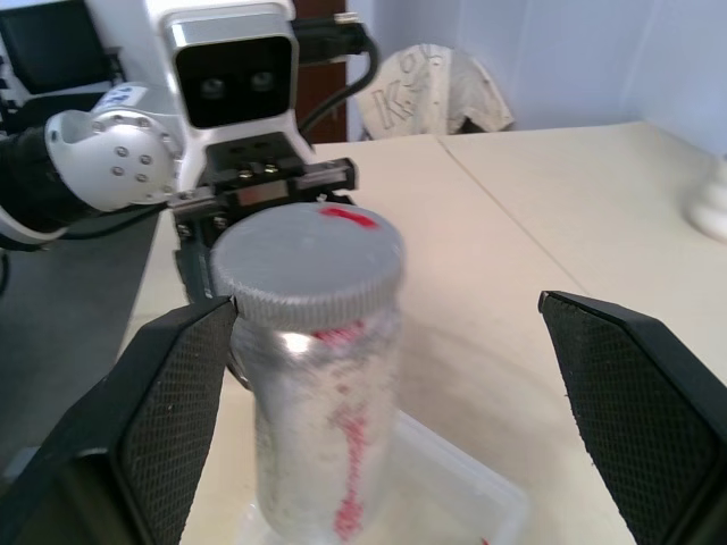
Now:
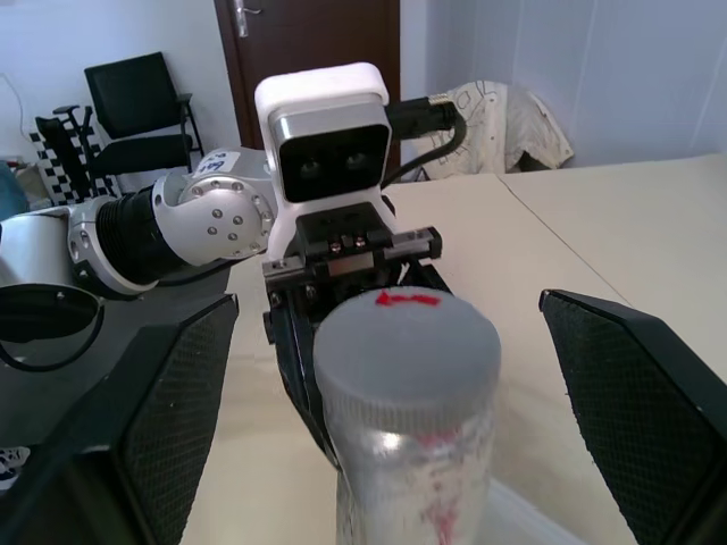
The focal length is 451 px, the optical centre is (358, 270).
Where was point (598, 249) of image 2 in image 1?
[528, 206]
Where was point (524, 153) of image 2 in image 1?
[466, 119]
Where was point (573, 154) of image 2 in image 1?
[512, 121]
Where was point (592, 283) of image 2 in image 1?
[521, 238]
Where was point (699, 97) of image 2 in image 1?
[626, 65]
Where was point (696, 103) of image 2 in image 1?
[624, 72]
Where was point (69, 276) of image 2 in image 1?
out of view
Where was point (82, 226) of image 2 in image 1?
out of view
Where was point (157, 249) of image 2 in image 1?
[53, 187]
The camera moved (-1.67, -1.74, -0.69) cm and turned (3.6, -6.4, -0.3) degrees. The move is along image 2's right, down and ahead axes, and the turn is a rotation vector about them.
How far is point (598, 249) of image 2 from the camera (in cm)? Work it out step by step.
Match in image 1: (528, 206)
Lens distortion: small
With the camera's turn undone = (528, 206) rotated by (-3.6, 6.4, 0.3) degrees = (587, 233)
Parallax in y = 233 − 249 = -16 px
Pixels from centre = 233 − 270 = -37 px
Depth = (focal length × move down − pixels from centre × move ahead) ÷ parallax = (451 × (-1.74) − (-37) × (-0.69)) ÷ (-16) = (-784.74 − 25.53) ÷ (-16) = -810.27 ÷ (-16) = 50.6 cm
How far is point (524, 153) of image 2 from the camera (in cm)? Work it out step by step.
Match in image 1: (466, 119)
Lens distortion: small
With the camera's turn undone = (466, 119) rotated by (-3.6, 6.4, 0.3) degrees = (519, 146)
Parallax in y = 146 − 153 = -7 px, too small to triangulate
Depth by eye ≈ 116.3 cm
